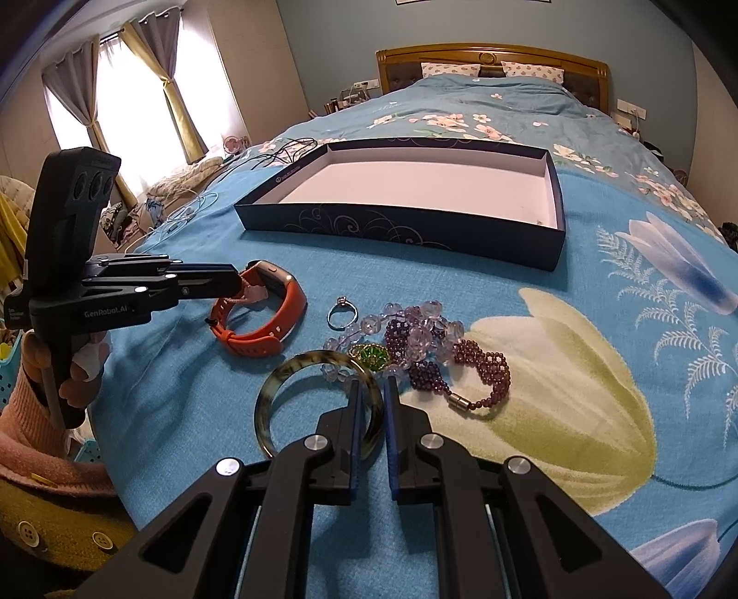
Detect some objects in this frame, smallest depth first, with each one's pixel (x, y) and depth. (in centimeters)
1. green gemstone ring: [375, 357], 13.1 cm
2. dark blue box lid: [539, 246], 14.8 cm

